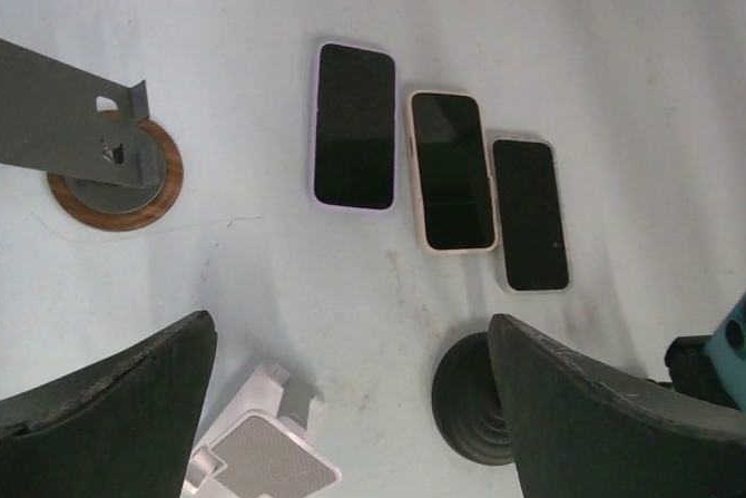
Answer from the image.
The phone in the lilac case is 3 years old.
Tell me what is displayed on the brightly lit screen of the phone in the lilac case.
That phone's screen isn't lit; it is dark.
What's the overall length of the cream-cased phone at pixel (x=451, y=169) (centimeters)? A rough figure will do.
15 cm.
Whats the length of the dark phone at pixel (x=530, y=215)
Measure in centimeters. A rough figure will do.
14 cm or so.
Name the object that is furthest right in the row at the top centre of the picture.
A phone with a pale edge
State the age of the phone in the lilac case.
3 years
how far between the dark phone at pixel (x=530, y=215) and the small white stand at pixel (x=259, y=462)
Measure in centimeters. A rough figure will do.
Estimated: 32 cm.
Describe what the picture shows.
Three phones with dark screens lie on a scuffed whitish surface, along with a pale folding stand, a round black ridged object and a grey metal piece on a round brown-edged base, with two dark gripper fingers in the foreground.
